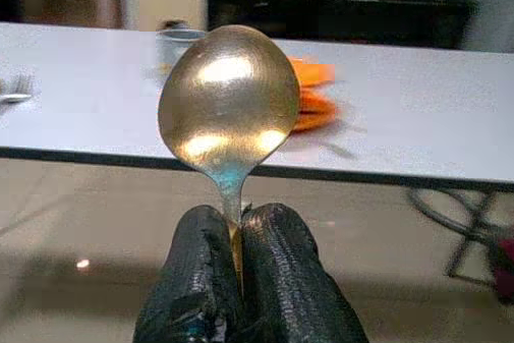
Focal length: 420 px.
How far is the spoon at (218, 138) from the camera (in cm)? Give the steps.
Physical span ≈ 3.4 cm
Opposite edges: (158, 116), (266, 157)
Span in the image = √((266 - 158)² + (157 - 116)²) = 116 px
Depth = focal length · physical span / span in the image = 420 · 3.4 / 116 = 12.3 cm
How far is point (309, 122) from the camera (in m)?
0.500
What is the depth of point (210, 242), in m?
0.076
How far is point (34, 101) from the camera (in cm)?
55.2
